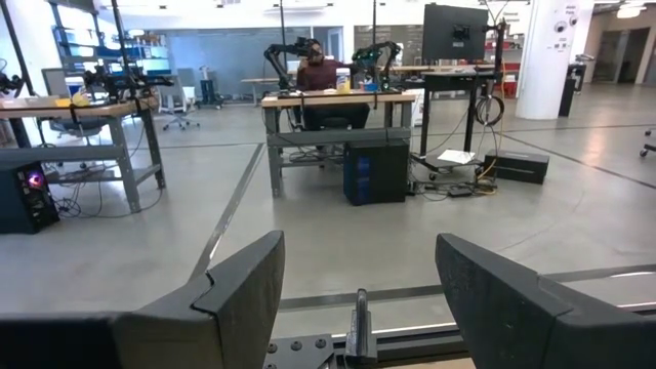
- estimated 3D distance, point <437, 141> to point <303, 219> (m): 1.97
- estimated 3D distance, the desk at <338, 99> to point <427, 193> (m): 1.06
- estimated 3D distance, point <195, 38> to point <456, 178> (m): 4.25
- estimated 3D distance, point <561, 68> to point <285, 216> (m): 4.45
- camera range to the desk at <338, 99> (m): 2.48
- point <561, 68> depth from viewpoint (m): 4.52
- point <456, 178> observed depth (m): 2.96
